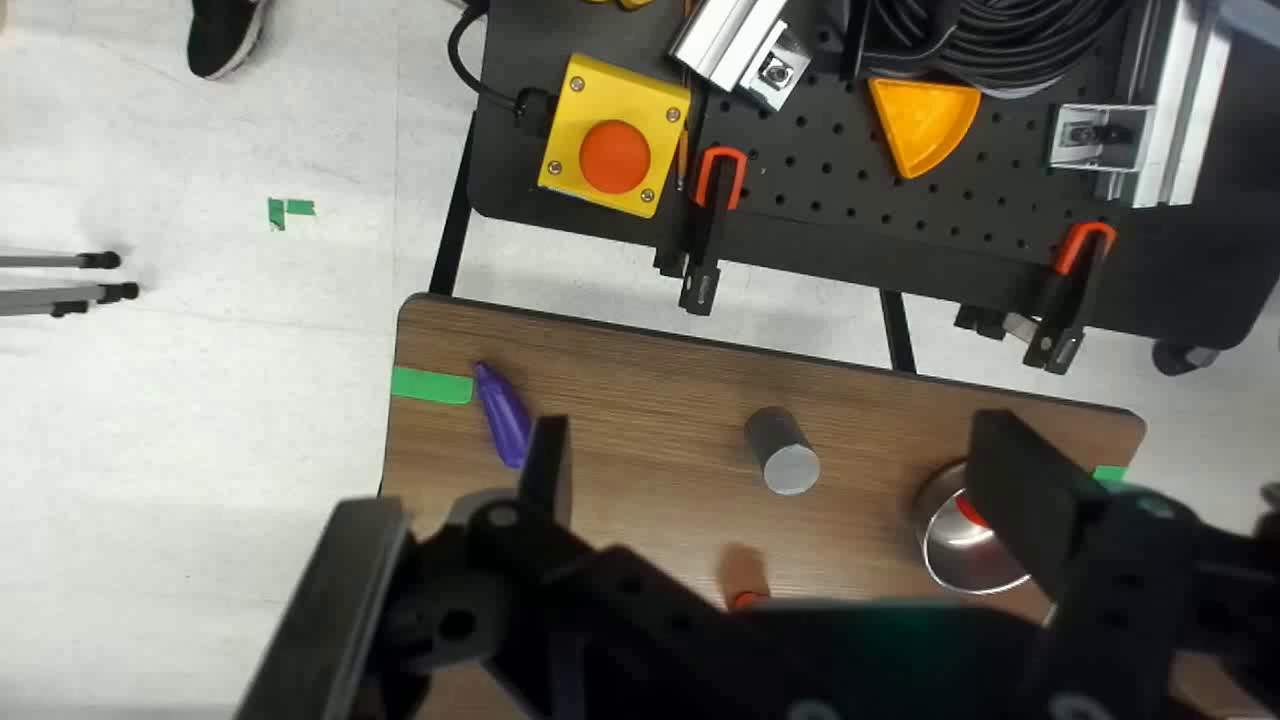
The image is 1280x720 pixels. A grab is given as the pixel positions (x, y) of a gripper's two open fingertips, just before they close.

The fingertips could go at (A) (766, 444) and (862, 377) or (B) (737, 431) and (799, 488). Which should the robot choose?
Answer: B

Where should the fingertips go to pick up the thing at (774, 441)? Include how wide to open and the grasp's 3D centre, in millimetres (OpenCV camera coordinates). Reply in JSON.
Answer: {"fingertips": [[745, 464], [821, 434]], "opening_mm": 62, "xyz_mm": [107, 67, 562]}

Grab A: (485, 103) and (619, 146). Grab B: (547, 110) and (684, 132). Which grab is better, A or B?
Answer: B

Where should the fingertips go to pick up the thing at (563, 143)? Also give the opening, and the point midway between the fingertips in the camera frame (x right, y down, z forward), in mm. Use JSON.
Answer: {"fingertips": [[549, 99], [679, 144]], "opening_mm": 89, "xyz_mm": [-18, -156, 478]}

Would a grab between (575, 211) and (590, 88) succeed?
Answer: No

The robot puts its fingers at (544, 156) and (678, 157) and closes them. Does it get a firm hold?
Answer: Yes

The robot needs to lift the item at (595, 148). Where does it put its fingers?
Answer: [[574, 190], [652, 119]]

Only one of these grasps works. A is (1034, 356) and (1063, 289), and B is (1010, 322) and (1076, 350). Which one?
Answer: B

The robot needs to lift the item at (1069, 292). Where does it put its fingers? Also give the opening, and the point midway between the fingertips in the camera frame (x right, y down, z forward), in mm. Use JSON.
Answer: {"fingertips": [[1002, 328], [1110, 276]], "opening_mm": 84, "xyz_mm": [313, -45, 556]}

